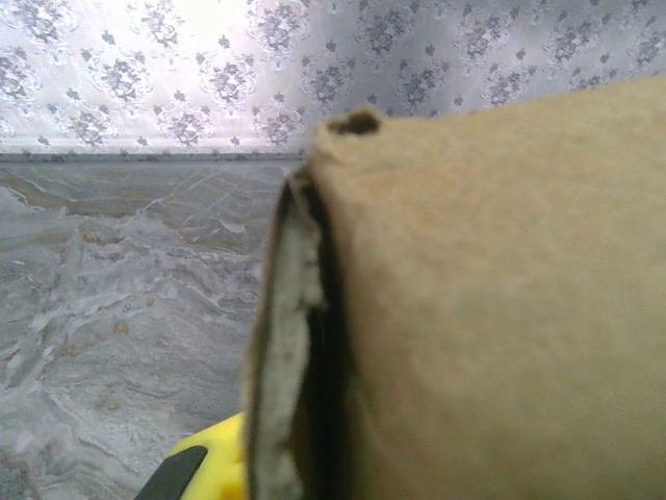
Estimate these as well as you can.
[request] Report the depth value at the spot at pixel x=509, y=57. (Unit: millimeters) Roughly is fine. Don't use digits.
[reply] four hundred ninety-one millimetres
[request] What's the distance from my viewpoint to the spot at pixel x=134, y=215, in millimeters? Roughly is fine. Don't use digits.
[reply] four hundred sixty-four millimetres
[request] Say the depth of the spot at pixel x=530, y=56. (Unit: millimeters) Roughly is fine. Don't use digits.
[reply] four hundred ninety-four millimetres
[request] Under 1000 millimetres from the camera, the spot at pixel x=323, y=42?
[reply] yep
[request] Find the depth of the spot at pixel x=498, y=58. (Unit: millimeters) Roughly is fine. Don't use digits.
[reply] four hundred ninety millimetres
[request] please estimate depth for the spot at pixel x=41, y=126
(Unit: millimeters) Roughly is fine. Don't use digits.
[reply] four hundred eighty-four millimetres
[request] What depth does the camera see the spot at pixel x=503, y=47 at, in millimeters? Roughly is fine. Don't use digits.
[reply] four hundred eighty millimetres
